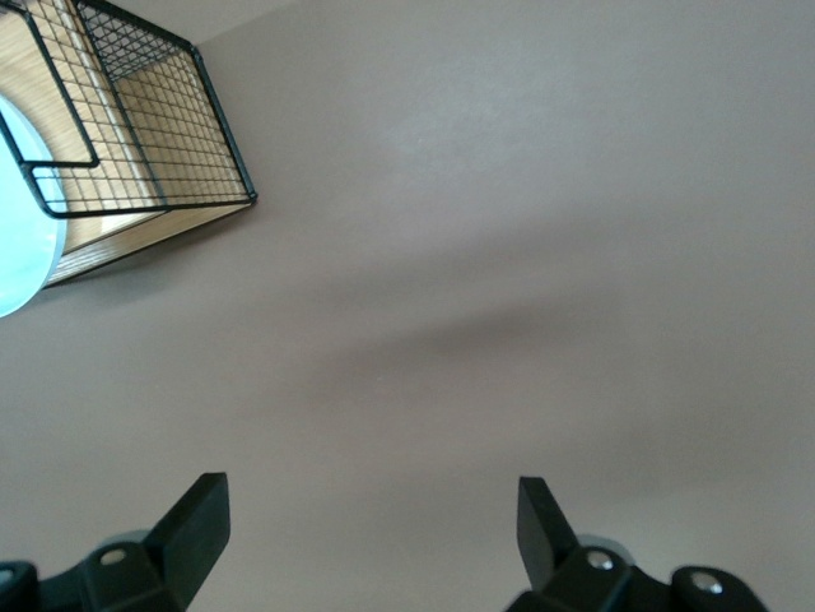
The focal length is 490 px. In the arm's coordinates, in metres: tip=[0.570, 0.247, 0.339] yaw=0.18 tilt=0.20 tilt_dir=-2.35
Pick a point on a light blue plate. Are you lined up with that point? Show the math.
Light blue plate: pixel (32, 236)
Where the gripper would land: (453, 288)
Error right in the image ≈ -0.300 m
Error up in the image ≈ 0.067 m
Image right, in the arm's axes = (cos(yaw), sin(yaw)) = (cos(0.18), sin(0.18)) = (0.984, 0.179)
Image up, in the arm's axes = (-sin(yaw), cos(yaw)) = (-0.179, 0.984)
Move = error right * image right + error up * image up = -0.300 * (0.984, 0.179) + 0.067 * (-0.179, 0.984) = (-0.307, 0.012) m
New position = tip + move = (0.570, 0.247) + (-0.307, 0.012) = (0.263, 0.259) m
Length of the move = sqrt((-0.307)^2 + 0.012^2) = 0.307 m
Lined up (within 0.02 m)? 0.307 >= 0.02, so no
